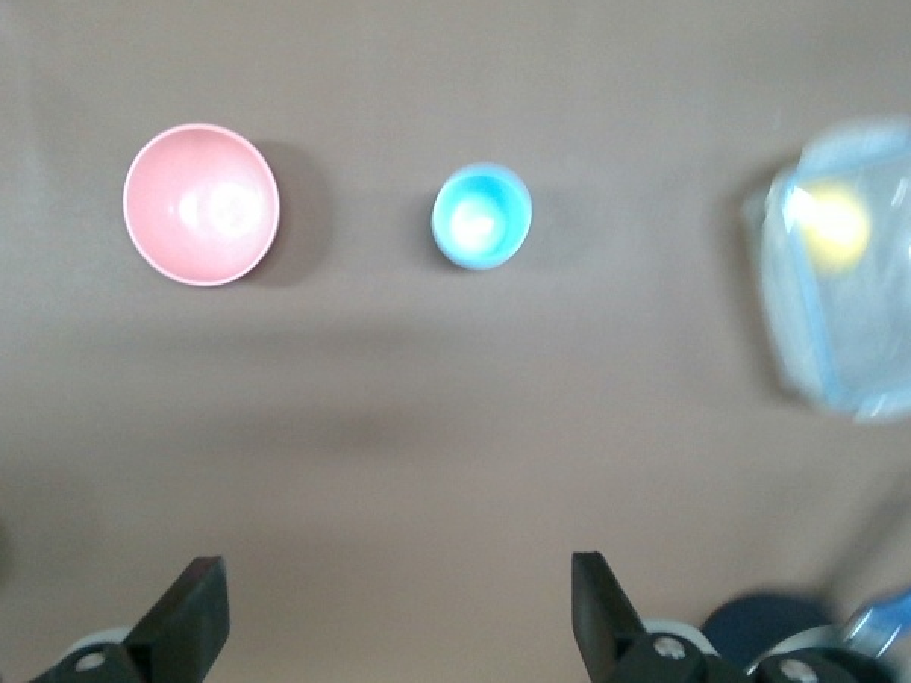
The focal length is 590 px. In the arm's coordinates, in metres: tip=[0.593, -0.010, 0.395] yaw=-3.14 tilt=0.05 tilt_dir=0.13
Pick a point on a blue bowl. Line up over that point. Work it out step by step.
Blue bowl: pixel (482, 209)
Spot straight below the gripper: (447, 358)
Gap right in the picture ≈ 0.033 m
Gap up in the picture ≈ 0.139 m
Picture right, in the arm's axes = (cos(yaw), sin(yaw)) = (cos(-3.14), sin(-3.14)) = (-1.000, -0.002)
Picture up, in the arm's axes = (-sin(yaw), cos(yaw)) = (0.002, -1.000)
Move = gap right * picture right + gap up * picture up = 0.033 * (-1.000, -0.002) + 0.139 * (0.002, -1.000) = (-0.033, -0.139) m
Goal = tip + move = (0.593, -0.010) + (-0.033, -0.139) = (0.560, -0.149) m
Length of the move = sqrt((-0.033)^2 + (-0.139)^2) = 0.143 m
Lined up before the move (within 0.02 m)? 0.143 >= 0.02, so no
